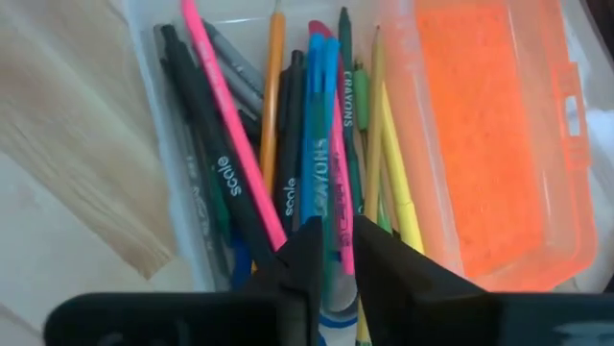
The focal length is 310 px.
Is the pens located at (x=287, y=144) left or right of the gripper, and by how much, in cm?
left 2.1 centimeters
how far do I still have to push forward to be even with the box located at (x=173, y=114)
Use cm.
around 4.7 centimeters
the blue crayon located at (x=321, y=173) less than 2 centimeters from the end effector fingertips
no
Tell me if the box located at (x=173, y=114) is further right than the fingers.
no
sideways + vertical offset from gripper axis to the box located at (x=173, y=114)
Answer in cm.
left 7.3 centimeters, up 3.1 centimeters
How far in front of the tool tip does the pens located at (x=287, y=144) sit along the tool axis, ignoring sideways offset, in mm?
around 57 millimeters
